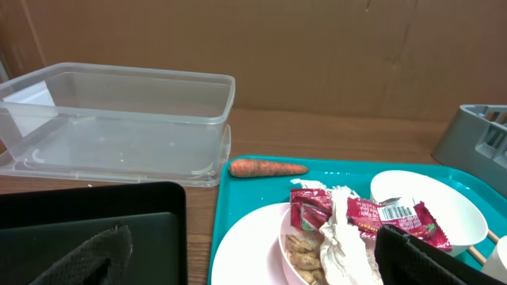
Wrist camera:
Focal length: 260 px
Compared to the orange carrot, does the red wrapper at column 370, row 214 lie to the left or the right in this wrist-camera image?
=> right
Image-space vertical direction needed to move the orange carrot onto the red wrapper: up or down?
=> down
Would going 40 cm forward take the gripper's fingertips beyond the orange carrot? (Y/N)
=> Y.
